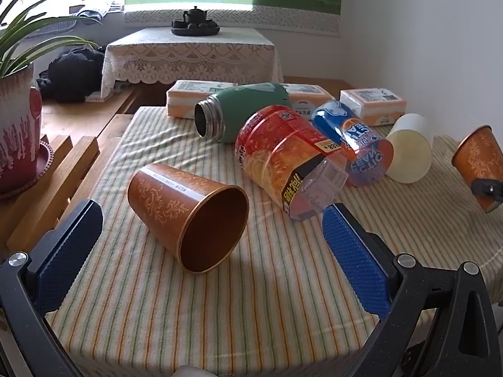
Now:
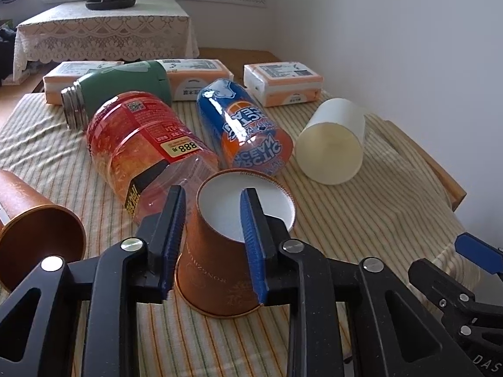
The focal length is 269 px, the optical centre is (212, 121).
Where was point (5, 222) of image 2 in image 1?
[199, 199]
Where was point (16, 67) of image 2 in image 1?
[105, 85]
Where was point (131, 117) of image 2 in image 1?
[285, 123]
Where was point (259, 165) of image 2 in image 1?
[365, 172]
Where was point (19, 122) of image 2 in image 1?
[143, 130]
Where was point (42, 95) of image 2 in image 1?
[163, 108]
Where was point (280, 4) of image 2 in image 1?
[353, 33]
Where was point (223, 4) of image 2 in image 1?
[300, 33]
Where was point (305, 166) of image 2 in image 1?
[400, 173]
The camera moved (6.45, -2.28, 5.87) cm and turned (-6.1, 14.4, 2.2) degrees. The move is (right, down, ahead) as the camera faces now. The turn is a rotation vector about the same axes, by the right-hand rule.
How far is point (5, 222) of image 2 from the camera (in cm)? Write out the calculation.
Same point in image 1: (199, 199)
Lens distortion: too large to triangulate
Depth by eye ~ 10.6 cm
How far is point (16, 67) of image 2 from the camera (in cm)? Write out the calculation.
Same point in image 1: (105, 85)
Lens distortion: too large to triangulate
Depth by eye ~ 85.1 cm
